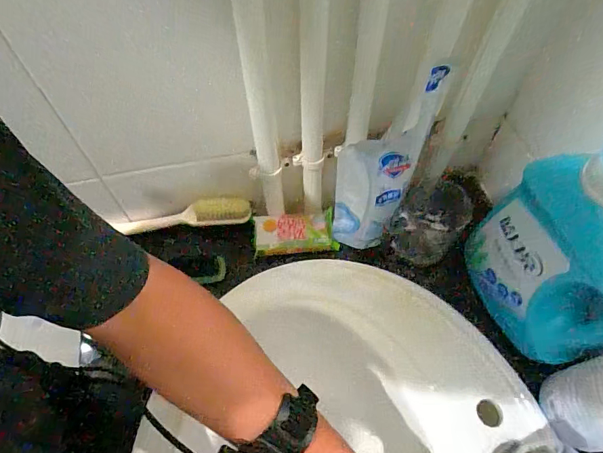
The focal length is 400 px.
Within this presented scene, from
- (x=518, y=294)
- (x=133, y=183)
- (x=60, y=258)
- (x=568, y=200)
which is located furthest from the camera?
(x=133, y=183)

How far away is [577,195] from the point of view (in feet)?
1.18

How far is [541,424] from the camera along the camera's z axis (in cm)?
42.2

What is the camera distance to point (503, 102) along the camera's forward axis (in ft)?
1.67

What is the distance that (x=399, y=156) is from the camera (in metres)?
0.43

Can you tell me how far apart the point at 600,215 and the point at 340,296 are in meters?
0.28

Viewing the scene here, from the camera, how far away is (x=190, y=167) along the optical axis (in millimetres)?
506

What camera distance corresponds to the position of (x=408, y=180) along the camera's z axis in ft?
1.49

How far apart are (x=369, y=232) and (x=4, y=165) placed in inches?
15.35

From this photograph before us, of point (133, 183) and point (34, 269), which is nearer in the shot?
point (34, 269)

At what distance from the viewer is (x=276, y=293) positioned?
0.51 metres

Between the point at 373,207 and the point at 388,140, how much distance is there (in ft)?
0.28

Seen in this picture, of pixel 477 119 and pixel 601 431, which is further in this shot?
pixel 477 119

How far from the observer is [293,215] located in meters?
0.55

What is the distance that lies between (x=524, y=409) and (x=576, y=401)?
0.186 feet

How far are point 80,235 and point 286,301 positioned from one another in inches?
11.03

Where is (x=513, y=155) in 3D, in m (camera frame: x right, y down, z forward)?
(0.307, -0.102, 0.583)

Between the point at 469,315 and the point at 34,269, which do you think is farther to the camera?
the point at 469,315

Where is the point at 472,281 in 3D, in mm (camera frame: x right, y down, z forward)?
(210, 68, 492)

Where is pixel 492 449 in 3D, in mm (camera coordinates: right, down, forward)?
(202, 235, 419)

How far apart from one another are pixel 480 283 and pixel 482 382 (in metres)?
0.11

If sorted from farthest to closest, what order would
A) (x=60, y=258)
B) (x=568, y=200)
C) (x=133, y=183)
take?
(x=133, y=183) > (x=568, y=200) > (x=60, y=258)

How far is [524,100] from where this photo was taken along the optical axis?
514 mm
